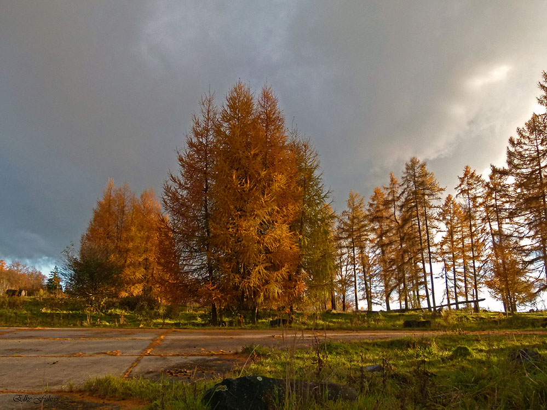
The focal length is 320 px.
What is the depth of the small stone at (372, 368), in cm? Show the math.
Endpoints: (362, 369), (382, 367)
Real span ≈ 33.7 cm
Span in pixels = √((382 − 362)² + (369 − 367)²) = 20 px
Depth = focal length × real span / span in pixels = 320 × 33.7 / 20 = 539.2 cm
